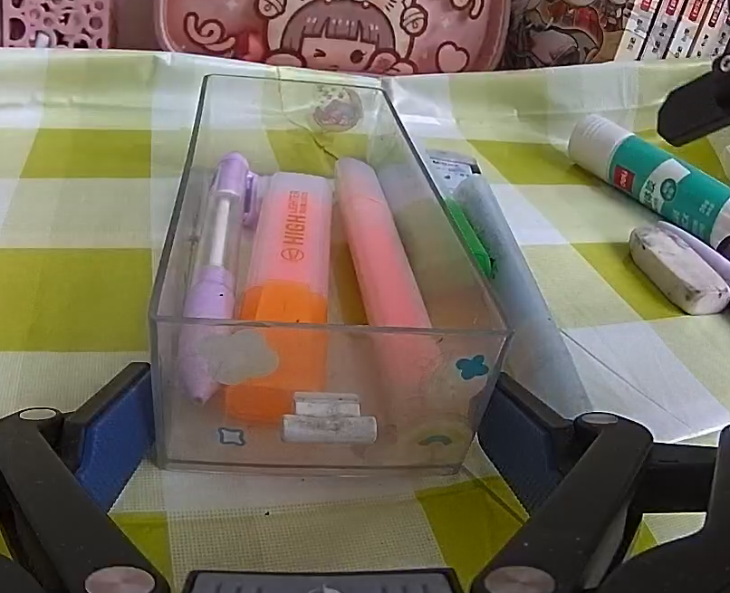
Query: camera to point (576, 557) longer than camera to point (39, 96)?
[A] No
[B] Yes
Result: A
Query: camera to point (119, 117) longer than camera to point (166, 437)?
[A] No
[B] Yes
Result: B
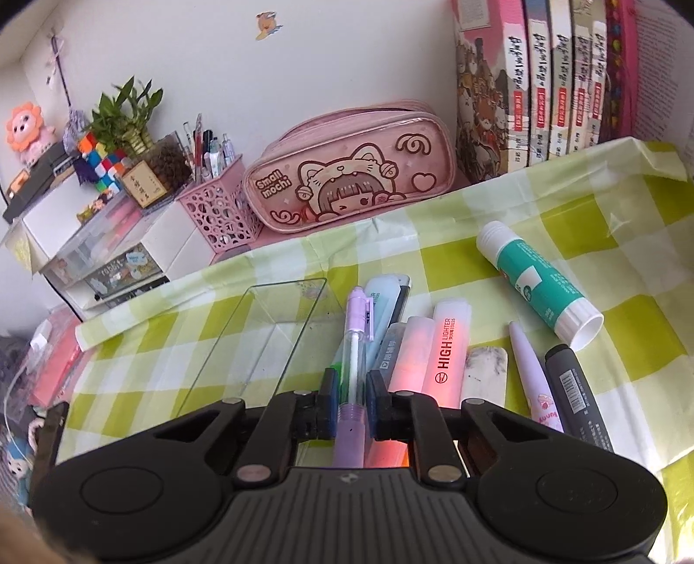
Query: camera to point (560, 114) longer than camera to point (226, 276)?
[A] Yes
[B] No
Result: B
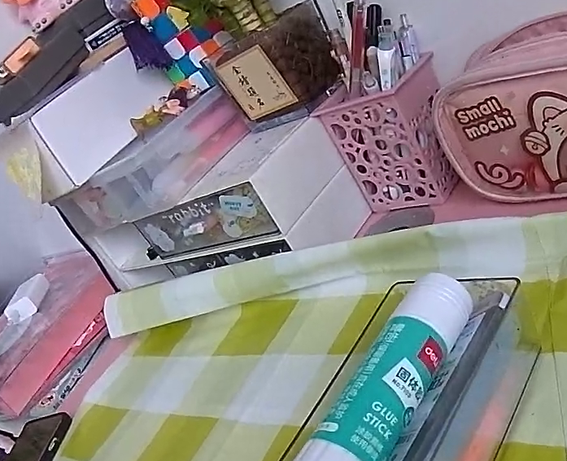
Query: camera to point (198, 243) longer than camera to point (404, 338)?
[A] No
[B] Yes
Result: B
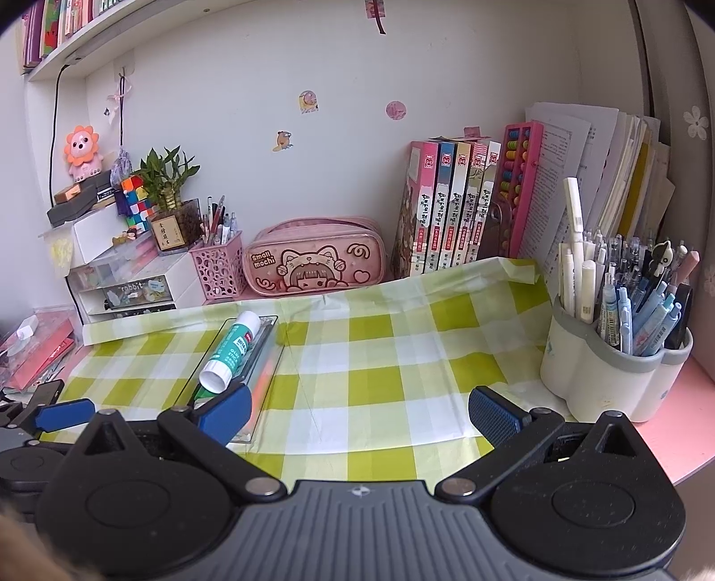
Query: camera to point (391, 121) longer than camera to point (481, 366)?
[A] Yes
[B] No
Result: A
